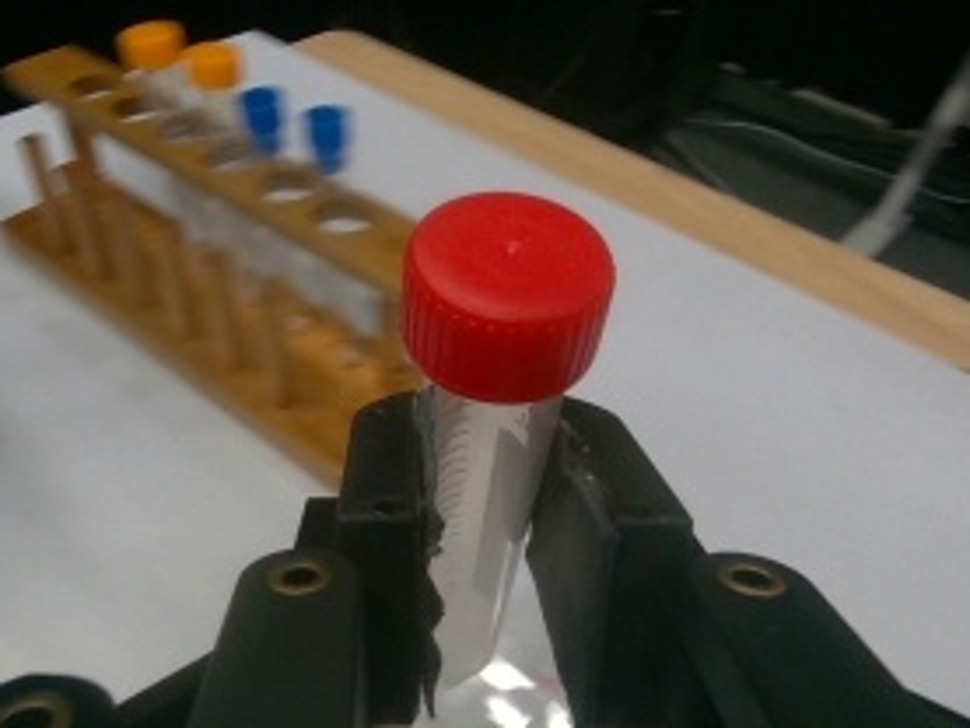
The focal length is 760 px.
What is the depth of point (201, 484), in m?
0.301
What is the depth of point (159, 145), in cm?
30.9
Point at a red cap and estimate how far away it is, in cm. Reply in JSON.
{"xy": [506, 278], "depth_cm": 6.1}
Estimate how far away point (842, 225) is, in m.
1.592
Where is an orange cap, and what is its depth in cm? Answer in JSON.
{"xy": [152, 43], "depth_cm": 28.3}
